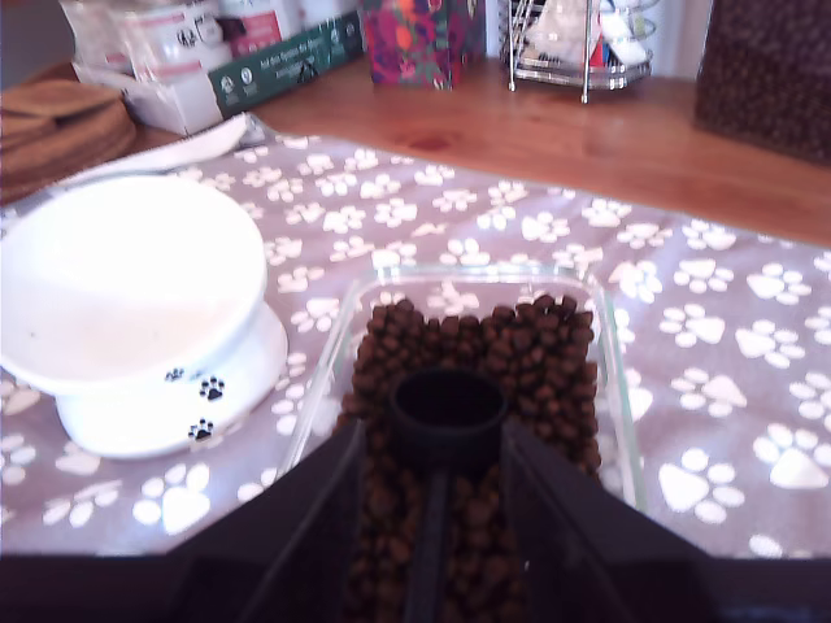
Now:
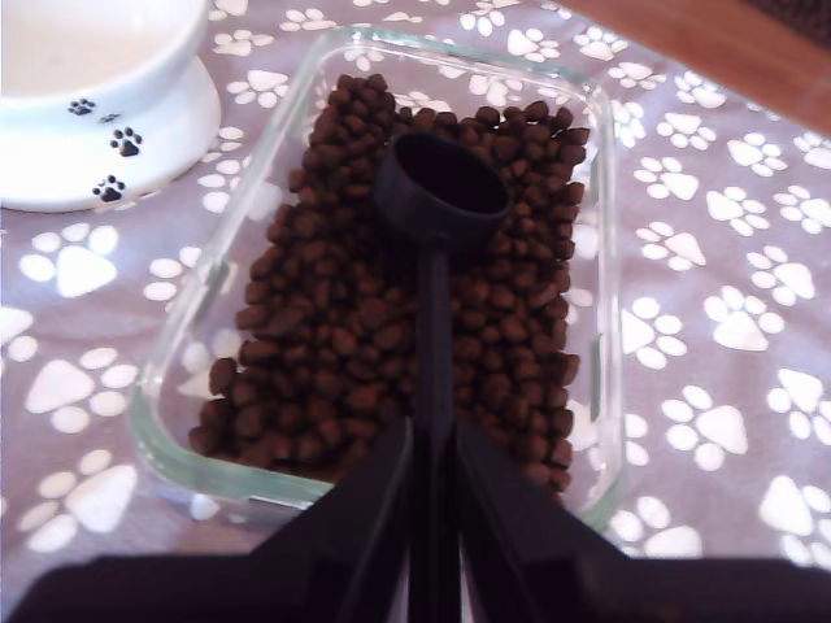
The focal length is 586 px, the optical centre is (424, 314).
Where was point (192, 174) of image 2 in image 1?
[267, 403]
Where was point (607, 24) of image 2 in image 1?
[609, 193]
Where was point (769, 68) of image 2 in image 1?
[774, 197]
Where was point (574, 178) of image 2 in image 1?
[589, 355]
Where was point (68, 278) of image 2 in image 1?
[171, 517]
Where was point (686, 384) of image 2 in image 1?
[751, 535]
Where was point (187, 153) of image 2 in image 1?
[262, 385]
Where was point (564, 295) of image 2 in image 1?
[598, 472]
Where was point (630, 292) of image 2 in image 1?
[676, 447]
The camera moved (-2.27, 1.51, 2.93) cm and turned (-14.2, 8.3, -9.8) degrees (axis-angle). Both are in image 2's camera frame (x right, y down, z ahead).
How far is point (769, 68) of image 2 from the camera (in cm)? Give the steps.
In image 1: (774, 197)
Lens distortion: small
With the camera's turn undone = (774, 197) rotated by (14.2, -8.3, 9.8) degrees = (713, 107)
Shift in x = 713 - 769 = -56 px
Pixels from centre = 713 - 424 = 289 px
Depth = (focal length * move right - pixels from centre * move ahead) / shift = (586 * (-2.27) - 289 * 2.93) / (-56) = (-1330.22 - 846.77) / (-56) = -2176.99 / (-56) = 38.9 cm
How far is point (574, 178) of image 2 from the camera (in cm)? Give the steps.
In image 1: (589, 355)
Lens distortion: small
With the camera's turn undone = (589, 355) rotated by (14.2, -8.3, 9.8) degrees = (505, 230)
Shift in x = 505 - 574 = -69 px
Pixels from centre = 505 - 424 = 81 px
Depth = (focal length * move right - pixels from centre * move ahead) / shift = (586 * (-2.27) - 81 * 2.93) / (-69) = (-1330.22 - 237.33) / (-69) = -1567.55 / (-69) = 22.7 cm
